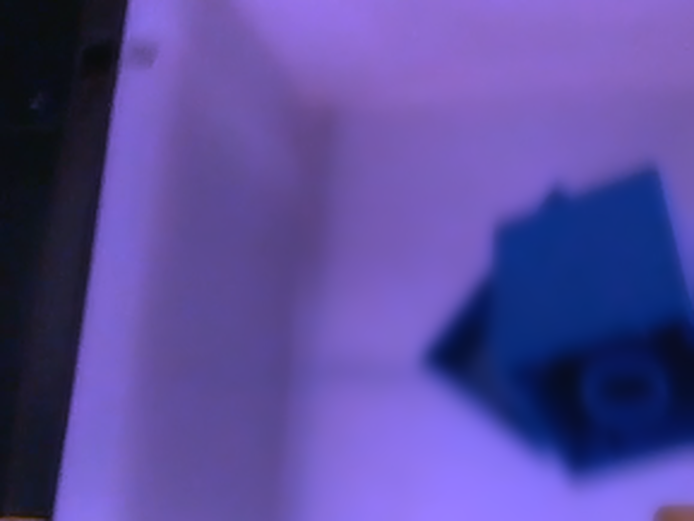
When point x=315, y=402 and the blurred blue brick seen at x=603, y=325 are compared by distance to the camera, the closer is the blurred blue brick seen at x=603, y=325.
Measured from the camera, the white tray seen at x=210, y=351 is 18.4 cm away.
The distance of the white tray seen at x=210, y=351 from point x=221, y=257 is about 1.9 cm.
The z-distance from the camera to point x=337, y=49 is 21.1 cm.
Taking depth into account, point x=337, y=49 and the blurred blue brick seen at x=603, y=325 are 9.1 cm apart.
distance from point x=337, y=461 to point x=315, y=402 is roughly 1.5 cm
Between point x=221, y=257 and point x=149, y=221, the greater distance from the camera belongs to point x=221, y=257.
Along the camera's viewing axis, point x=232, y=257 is 19.5 cm out.
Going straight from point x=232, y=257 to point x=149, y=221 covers 3.4 cm.
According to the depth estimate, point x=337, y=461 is 21.8 cm from the camera.
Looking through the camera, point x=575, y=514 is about 20.2 cm away.
